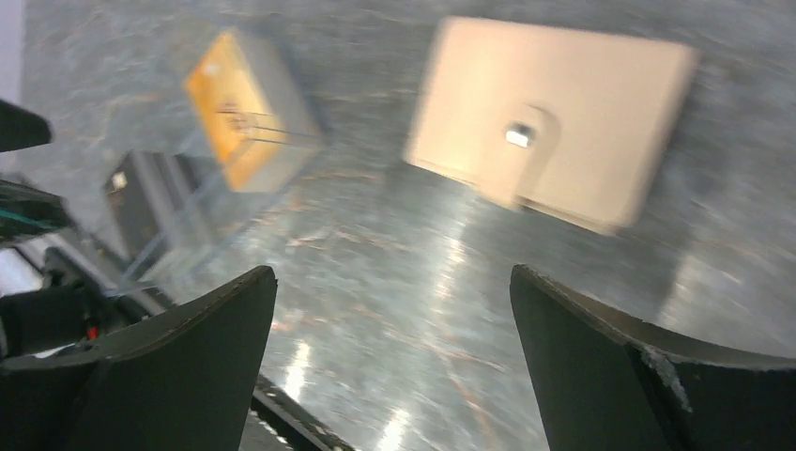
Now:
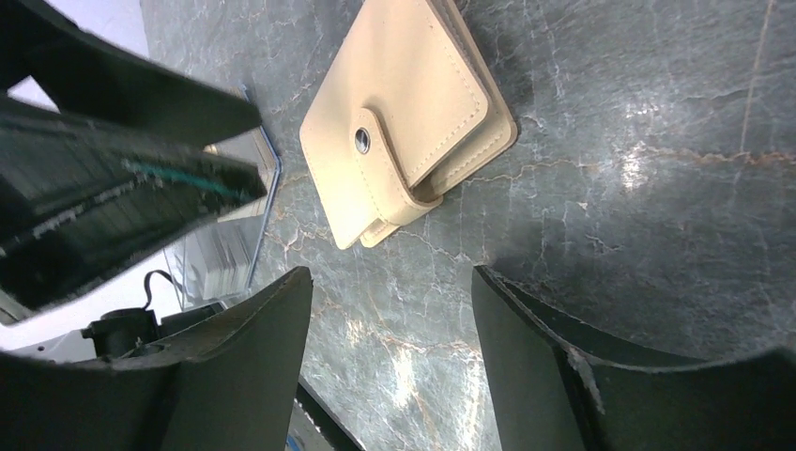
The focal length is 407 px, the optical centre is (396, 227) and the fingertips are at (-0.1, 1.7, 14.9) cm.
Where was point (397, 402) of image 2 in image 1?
[445, 412]
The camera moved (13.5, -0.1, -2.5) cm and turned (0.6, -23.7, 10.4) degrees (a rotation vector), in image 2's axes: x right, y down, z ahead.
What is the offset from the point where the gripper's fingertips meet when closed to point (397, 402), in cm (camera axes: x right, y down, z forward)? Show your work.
Match in image 1: (445, 412)
Lens distortion: small
Without the rotation = (445, 412) rotated by (-0.6, 23.7, -10.4) degrees = (679, 419)
Disparity in x = 679 − 397 = 282 px
Pixels from centre = 679 − 396 = 283 px
Depth = (focal length × move right − pixels from centre × move ahead) / disparity = (407 × 13.5 − 283 × (-2.5)) / 282 = (5494.5 − (-707.5)) / 282 = 6202 / 282 = 22.0 cm
Right of the camera = (x − centre x) × depth / focal length = (397 − 396) × 22.0 / 407 = 0.1 cm
Down from the camera = (y − centre y) × depth / focal length = (402 − 227) × 22.0 / 407 = 9.5 cm
Offset = (right, down, depth) − fingertips = (0.1, 9.5, 22.0) − (-0.1, 1.7, 14.9) = (0.2, 7.8, 7.1) cm
Would the fingertips close on that exact spot? no
